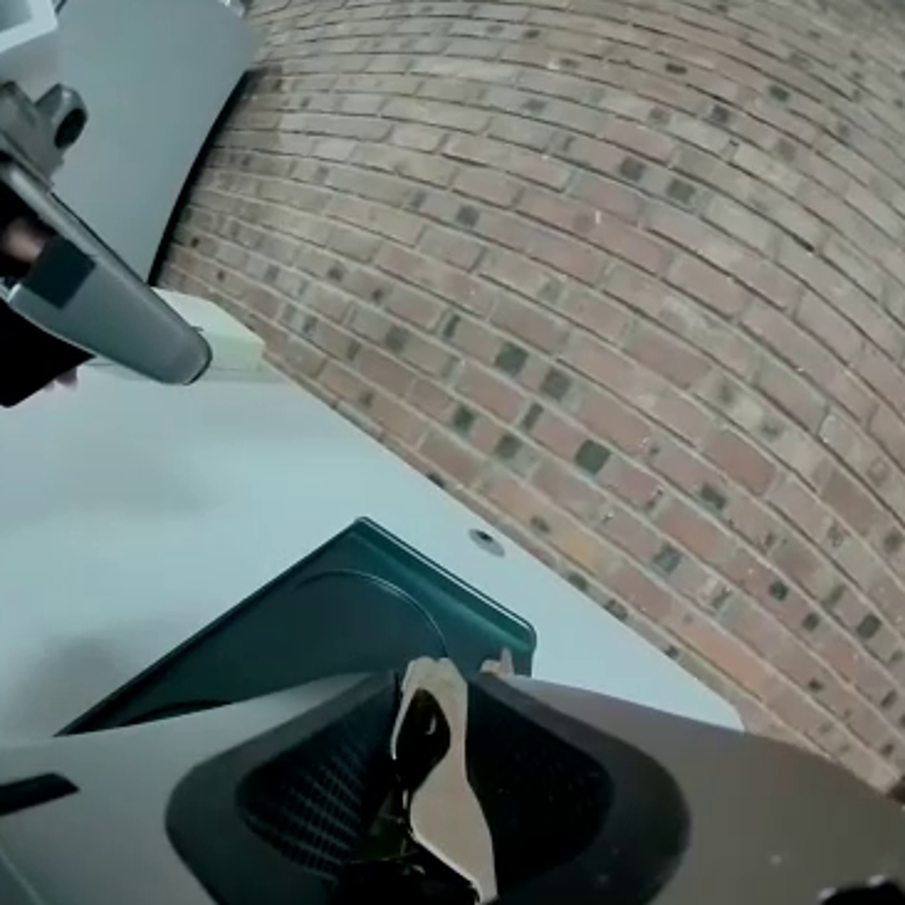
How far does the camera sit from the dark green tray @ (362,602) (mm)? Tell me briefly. Depth: 182 millimetres.
